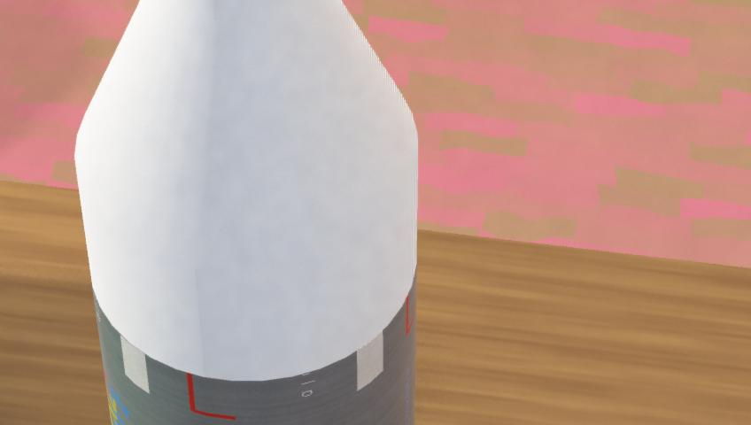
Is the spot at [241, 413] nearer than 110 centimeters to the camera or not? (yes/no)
Yes
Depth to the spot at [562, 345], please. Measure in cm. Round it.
Approximately 71 centimeters
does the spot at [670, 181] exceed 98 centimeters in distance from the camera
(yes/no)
Yes
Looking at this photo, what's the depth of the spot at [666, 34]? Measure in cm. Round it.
Approximately 203 centimeters
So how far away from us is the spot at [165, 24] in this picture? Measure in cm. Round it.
Approximately 46 centimeters
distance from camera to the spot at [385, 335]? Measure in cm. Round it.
Approximately 52 centimeters
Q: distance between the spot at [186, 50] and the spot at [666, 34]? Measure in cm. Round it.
Approximately 160 centimeters
